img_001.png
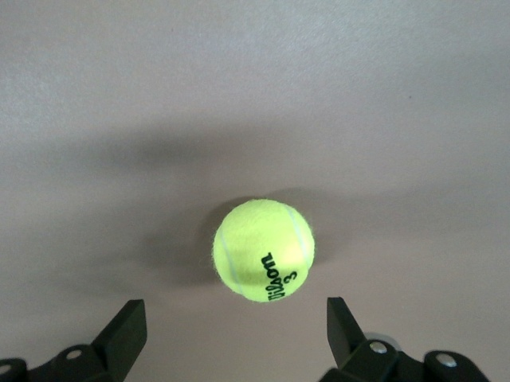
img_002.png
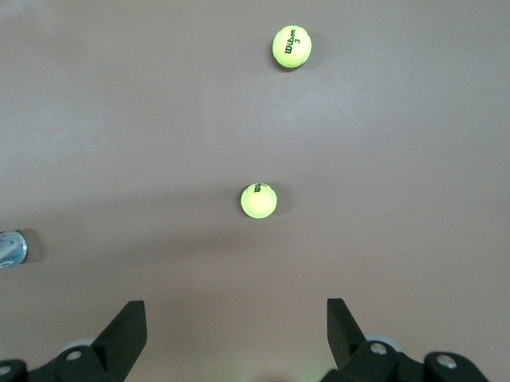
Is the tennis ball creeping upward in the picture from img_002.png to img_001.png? no
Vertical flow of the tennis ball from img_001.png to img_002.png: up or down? up
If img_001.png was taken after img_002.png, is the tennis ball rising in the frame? no
